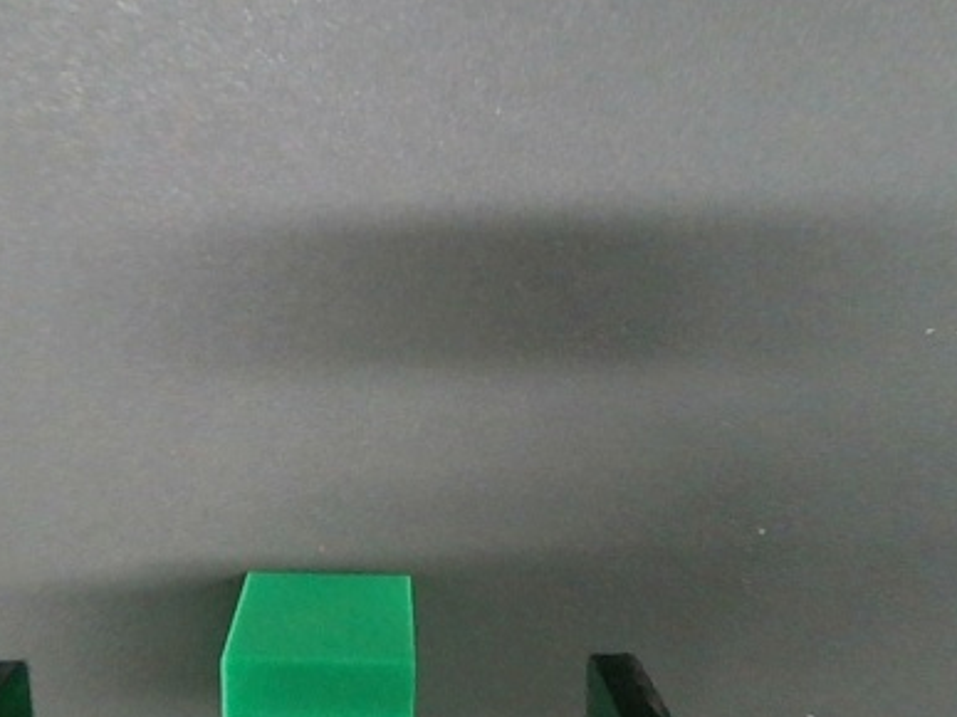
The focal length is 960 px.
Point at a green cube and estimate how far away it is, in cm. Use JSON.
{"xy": [320, 700], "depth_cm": 17.1}
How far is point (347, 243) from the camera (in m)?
0.186
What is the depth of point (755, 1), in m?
0.175
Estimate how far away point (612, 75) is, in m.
0.178
